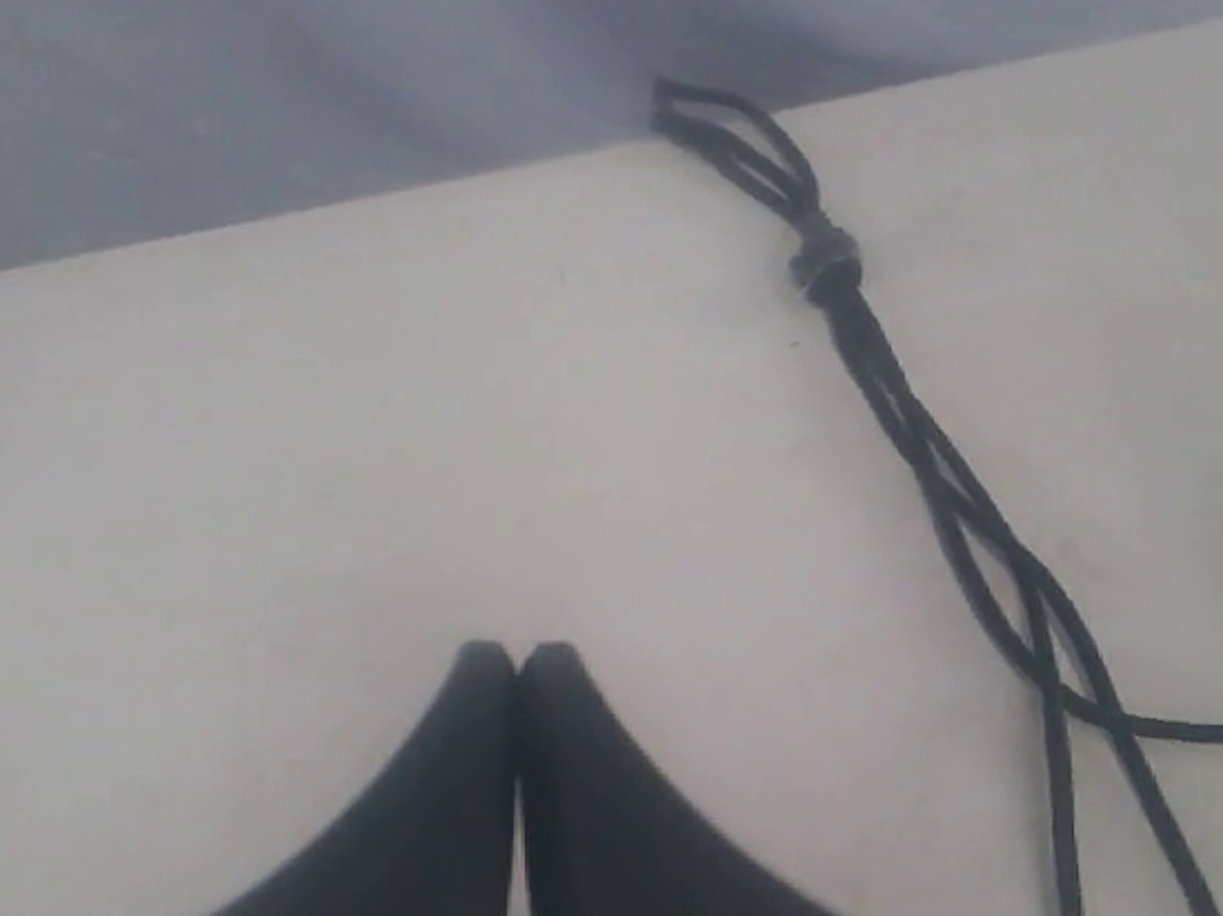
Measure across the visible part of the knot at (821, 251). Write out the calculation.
True span ≈ 3.0 cm
Edges: (790, 262), (853, 242)
Span in the image = √((853 - 790)² + (262 - 242)²) = 66 px
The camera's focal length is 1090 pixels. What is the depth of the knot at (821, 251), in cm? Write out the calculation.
Distance from the camera = focal length · true span / span in the image = 1090 · 3.0 / 66 = 49.5 cm
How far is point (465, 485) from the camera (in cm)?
46.2
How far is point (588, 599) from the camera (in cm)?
42.5
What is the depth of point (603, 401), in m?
0.488
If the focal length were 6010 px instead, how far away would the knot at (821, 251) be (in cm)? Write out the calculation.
Distance from the camera = focal length · true span / span in the image = 6010 · 3.0 / 66 = 273.2 cm
